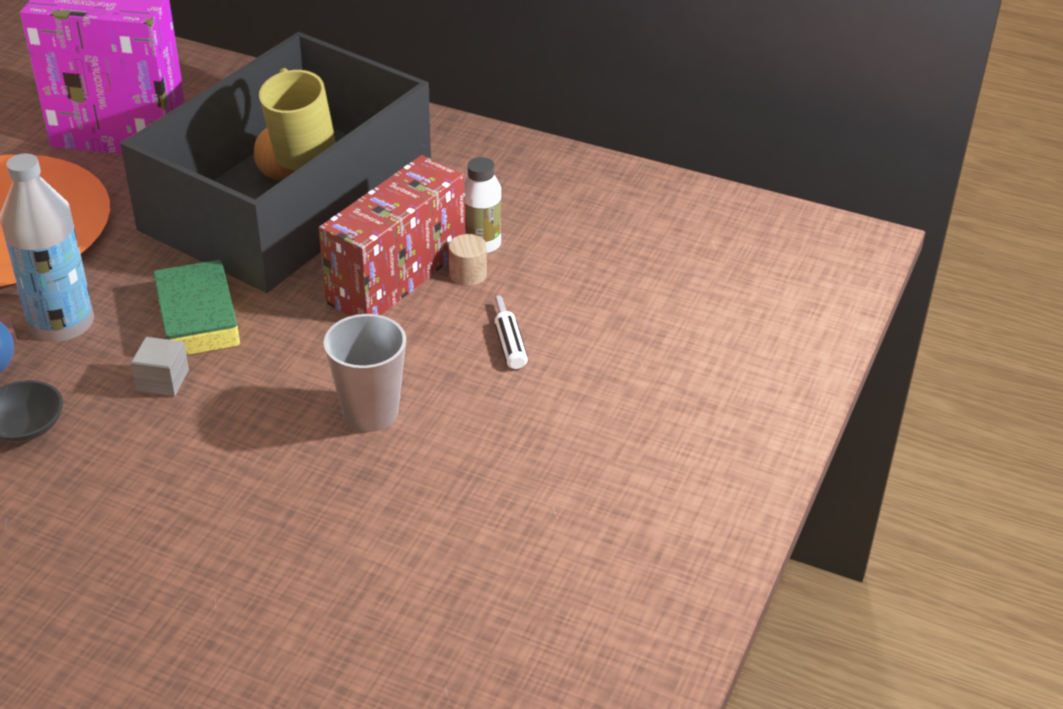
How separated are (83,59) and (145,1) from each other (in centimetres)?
10.1

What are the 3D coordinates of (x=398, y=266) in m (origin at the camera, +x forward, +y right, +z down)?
(1.680, -0.144, -0.095)

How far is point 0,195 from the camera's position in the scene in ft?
6.043

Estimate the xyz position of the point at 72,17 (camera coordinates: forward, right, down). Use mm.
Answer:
(1796, -529, -389)

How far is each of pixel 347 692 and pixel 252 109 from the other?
82.9cm

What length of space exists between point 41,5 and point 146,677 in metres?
0.871

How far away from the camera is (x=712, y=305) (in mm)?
1713

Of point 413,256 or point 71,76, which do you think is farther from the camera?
point 71,76

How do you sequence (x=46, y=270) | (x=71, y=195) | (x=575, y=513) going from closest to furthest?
1. (x=575, y=513)
2. (x=46, y=270)
3. (x=71, y=195)

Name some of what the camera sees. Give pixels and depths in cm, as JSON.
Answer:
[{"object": "cylinder", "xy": [467, 260], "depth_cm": 170.9}, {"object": "box", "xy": [102, 68], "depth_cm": 183.7}]

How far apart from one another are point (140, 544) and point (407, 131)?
623 mm

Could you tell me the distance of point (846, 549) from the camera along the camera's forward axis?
2.392 metres

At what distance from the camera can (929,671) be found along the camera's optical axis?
2.299 meters

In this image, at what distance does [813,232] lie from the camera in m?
1.817

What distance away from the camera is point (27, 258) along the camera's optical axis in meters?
1.580

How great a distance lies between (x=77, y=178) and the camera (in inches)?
73.00

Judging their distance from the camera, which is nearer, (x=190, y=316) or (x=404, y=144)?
(x=190, y=316)

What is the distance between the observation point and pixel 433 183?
1.697 meters
